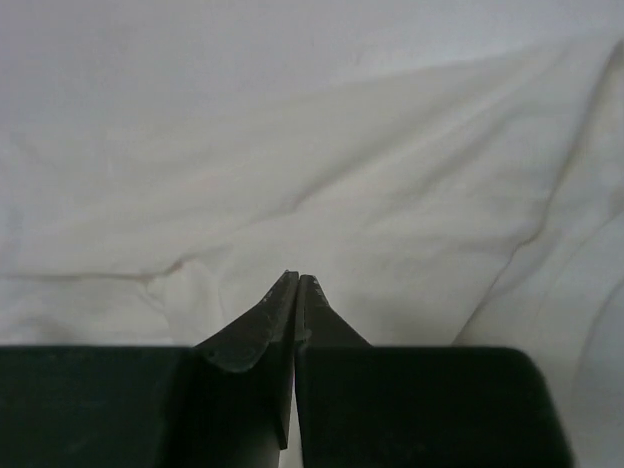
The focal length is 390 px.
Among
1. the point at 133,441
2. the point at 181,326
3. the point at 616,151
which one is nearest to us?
the point at 133,441

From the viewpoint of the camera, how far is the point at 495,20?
0.185m

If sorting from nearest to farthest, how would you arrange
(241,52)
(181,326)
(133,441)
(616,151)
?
(133,441), (616,151), (241,52), (181,326)

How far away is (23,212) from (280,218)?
0.918ft

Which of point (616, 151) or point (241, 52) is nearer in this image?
point (616, 151)

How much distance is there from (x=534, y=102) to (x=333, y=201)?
0.110 metres

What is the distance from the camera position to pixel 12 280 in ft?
1.250

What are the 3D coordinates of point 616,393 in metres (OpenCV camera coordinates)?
(0.137, 0.072, 0.172)

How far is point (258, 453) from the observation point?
0.243ft

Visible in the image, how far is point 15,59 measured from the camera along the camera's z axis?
1.156 feet

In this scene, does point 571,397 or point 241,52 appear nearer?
point 571,397

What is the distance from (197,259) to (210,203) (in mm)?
41

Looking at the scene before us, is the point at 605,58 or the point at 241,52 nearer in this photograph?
the point at 605,58

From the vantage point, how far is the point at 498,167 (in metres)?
0.187

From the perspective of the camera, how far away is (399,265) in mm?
211

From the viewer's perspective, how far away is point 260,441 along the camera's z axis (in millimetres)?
70

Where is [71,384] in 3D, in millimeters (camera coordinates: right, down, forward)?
(-21, 13, 33)

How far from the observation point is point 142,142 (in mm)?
290

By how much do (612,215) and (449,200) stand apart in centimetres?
6.9

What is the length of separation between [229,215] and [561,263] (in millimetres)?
189

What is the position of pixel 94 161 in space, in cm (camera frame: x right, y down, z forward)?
(-17.5, -5.8, 31.5)

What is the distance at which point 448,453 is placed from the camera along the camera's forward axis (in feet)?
0.097

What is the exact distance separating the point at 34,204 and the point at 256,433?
0.384 metres
